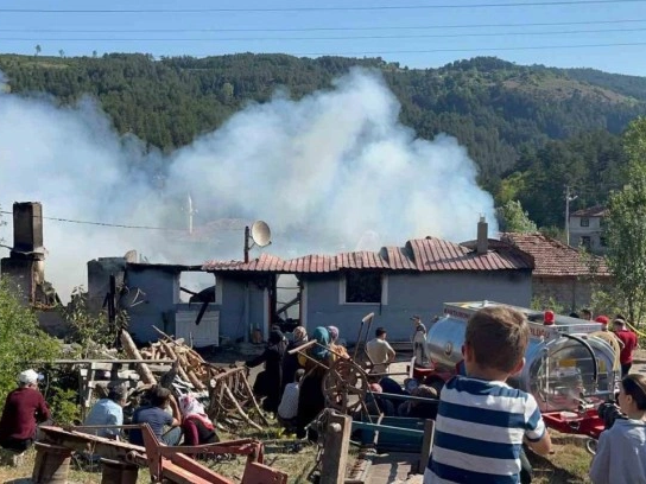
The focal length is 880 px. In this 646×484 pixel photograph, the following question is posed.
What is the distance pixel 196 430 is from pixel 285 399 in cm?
162

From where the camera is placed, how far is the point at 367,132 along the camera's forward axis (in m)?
72.5

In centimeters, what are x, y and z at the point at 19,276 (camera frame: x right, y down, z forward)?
(-811, 94, 2352)

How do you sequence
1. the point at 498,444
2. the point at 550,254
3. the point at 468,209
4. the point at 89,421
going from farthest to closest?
the point at 468,209 > the point at 550,254 > the point at 89,421 > the point at 498,444

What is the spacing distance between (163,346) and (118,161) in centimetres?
5423

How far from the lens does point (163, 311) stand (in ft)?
77.7

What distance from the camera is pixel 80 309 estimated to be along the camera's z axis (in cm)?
1746

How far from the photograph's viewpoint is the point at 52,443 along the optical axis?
6938 mm

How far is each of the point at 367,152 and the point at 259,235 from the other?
43.7 metres

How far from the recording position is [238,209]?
67.4m

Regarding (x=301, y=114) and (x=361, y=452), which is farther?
(x=301, y=114)

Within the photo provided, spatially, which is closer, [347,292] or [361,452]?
[361,452]

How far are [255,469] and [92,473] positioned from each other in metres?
3.36

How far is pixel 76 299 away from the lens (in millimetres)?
19783

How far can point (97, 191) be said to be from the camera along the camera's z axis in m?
60.1

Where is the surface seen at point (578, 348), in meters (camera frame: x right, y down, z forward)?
(3.07, 1.27, 10.59)

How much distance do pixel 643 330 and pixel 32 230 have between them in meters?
17.3

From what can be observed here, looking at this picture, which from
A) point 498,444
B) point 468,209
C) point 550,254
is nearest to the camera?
point 498,444

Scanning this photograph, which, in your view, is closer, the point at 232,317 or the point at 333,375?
the point at 333,375

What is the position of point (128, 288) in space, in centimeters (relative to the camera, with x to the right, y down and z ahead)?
(-520, 126, 2358)

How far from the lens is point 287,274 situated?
23605 millimetres

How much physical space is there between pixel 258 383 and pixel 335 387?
8.64 feet

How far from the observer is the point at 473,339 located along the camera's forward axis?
336 cm
